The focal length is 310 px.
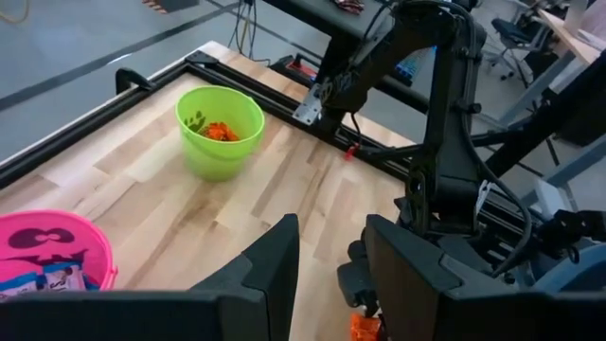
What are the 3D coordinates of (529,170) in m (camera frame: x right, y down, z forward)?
(2.206, -0.033, 2.990)

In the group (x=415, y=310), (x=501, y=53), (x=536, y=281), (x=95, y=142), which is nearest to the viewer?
(x=415, y=310)

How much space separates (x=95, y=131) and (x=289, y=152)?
36.8 centimetres

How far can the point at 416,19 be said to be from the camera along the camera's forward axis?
41.1 centimetres

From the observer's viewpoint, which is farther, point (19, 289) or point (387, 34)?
point (387, 34)

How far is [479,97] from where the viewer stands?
3569 mm

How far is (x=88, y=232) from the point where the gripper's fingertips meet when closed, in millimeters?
343

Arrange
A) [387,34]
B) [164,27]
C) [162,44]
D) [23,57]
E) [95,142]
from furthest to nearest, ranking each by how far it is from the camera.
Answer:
[164,27], [162,44], [23,57], [95,142], [387,34]

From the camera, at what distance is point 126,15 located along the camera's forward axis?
92.87 inches

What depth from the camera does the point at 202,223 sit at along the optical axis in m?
0.499

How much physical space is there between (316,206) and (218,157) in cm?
21.4

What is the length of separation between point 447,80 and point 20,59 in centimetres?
232.2

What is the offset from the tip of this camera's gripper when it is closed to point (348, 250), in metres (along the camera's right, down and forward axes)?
(0.059, 0.104, 0.381)

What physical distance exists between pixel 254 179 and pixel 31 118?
62.13 inches

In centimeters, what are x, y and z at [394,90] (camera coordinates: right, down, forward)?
(27.7, -25.9, 95.8)

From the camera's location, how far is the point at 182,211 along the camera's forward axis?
50.2 centimetres

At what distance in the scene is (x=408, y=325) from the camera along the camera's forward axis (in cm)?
7.2

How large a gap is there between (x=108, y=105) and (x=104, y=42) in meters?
1.955

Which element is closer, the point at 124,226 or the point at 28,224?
the point at 28,224

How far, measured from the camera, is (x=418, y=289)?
6.7 cm

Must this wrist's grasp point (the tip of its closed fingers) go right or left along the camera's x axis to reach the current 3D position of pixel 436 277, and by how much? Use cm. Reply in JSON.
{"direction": "right", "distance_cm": 1.7}

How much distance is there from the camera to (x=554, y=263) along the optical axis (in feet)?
3.584

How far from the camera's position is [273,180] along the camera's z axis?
60.9 cm

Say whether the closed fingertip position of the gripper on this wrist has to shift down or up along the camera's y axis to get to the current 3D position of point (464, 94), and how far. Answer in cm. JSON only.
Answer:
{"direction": "up", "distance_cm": 11.1}

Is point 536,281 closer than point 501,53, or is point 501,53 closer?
point 536,281

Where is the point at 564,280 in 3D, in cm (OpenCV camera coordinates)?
(90.8, 37.6, 106.3)

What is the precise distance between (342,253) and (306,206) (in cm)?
11.0
